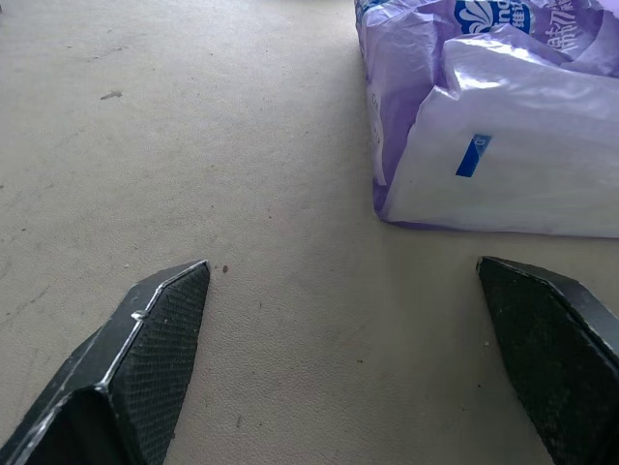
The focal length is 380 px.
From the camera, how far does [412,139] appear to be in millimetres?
84

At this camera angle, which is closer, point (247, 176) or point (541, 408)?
point (541, 408)

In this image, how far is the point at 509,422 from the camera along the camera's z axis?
82 millimetres

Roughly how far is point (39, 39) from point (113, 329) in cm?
17.9

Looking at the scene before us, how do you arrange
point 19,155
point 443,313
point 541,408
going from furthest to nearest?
point 19,155
point 443,313
point 541,408

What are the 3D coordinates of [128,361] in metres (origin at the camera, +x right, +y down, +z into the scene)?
(-0.028, 0.021, 0.061)

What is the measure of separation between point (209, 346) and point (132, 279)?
1.15 inches

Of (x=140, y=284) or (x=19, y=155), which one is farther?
(x=19, y=155)

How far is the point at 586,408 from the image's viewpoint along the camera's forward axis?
6.2cm

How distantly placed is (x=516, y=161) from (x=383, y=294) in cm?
4.5

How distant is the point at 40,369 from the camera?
0.087m

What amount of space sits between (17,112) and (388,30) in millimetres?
140

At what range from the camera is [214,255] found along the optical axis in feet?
0.354

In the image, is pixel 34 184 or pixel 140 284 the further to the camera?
pixel 34 184

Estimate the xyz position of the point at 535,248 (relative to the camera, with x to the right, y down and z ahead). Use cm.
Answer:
(6.7, 0.5, 10.9)

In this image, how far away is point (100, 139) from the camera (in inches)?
5.34

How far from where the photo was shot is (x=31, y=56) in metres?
0.168

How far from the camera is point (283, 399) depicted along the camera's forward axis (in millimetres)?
85

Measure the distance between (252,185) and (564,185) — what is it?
0.282ft

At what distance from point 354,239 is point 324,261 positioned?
0.037 feet

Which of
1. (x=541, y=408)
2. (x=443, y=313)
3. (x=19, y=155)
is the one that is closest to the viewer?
(x=541, y=408)

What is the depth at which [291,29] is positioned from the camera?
0.607 feet

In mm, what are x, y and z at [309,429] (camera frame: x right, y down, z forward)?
(1, 42, 82)
